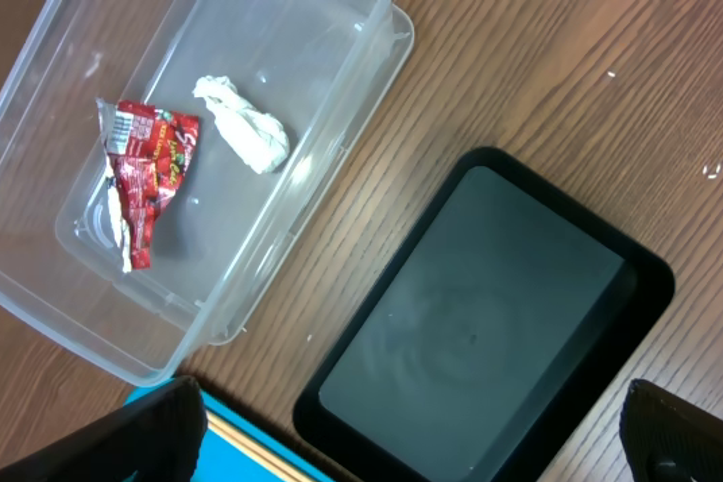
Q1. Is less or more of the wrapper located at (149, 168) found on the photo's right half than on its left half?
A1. less

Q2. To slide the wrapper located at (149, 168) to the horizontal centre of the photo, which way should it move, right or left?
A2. right

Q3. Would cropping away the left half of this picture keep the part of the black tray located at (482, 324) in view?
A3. yes

